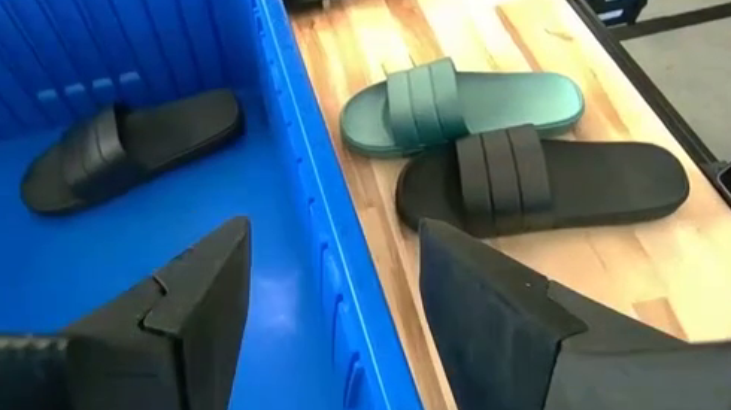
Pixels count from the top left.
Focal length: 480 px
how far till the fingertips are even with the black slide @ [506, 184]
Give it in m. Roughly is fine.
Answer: 0.31 m
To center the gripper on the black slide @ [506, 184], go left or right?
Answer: Right
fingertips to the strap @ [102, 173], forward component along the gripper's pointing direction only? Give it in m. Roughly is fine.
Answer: 0.36 m
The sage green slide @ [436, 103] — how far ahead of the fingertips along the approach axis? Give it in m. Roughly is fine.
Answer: 0.38 m
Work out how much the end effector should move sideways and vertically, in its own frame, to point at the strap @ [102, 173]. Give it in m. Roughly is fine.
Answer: Left: 0.21 m / down: 0.13 m
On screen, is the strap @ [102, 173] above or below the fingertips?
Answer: Above
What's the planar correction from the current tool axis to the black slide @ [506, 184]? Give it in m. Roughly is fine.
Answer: Right: 0.18 m / down: 0.12 m
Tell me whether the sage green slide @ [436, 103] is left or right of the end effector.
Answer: Right
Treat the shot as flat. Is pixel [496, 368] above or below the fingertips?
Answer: Below
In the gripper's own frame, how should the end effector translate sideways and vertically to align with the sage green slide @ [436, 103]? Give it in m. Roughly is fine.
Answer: Right: 0.13 m / down: 0.06 m
